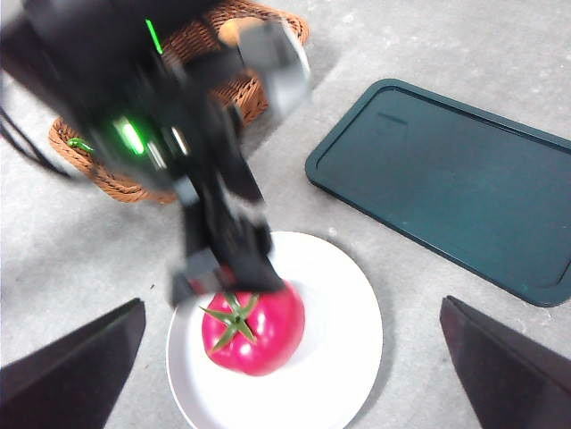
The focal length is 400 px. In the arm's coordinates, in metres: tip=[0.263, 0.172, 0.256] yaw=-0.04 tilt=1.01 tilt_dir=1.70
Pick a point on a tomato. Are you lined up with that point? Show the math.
Tomato: pixel (252, 331)
Where the gripper would land if lowered vertically: (368, 424)
Error right in the picture ≈ -0.073 m
Error up in the picture ≈ 0.054 m
Picture right, in the arm's axes = (cos(yaw), sin(yaw)) = (cos(-0.04), sin(-0.04)) = (0.999, -0.040)
Picture up, in the arm's axes = (-sin(yaw), cos(yaw)) = (0.040, 0.999)
Move = error right × picture right + error up × picture up = -0.073 × (0.999, -0.040) + 0.054 × (0.040, 0.999) = (-0.071, 0.057) m
New position = tip + move = (0.263, 0.172) + (-0.071, 0.057) = (0.192, 0.229) m
Length of the move = √((-0.071)² + 0.057²) = 0.091 m
Lined up (within 0.02 m)? 0.091 ≥ 0.02, so no
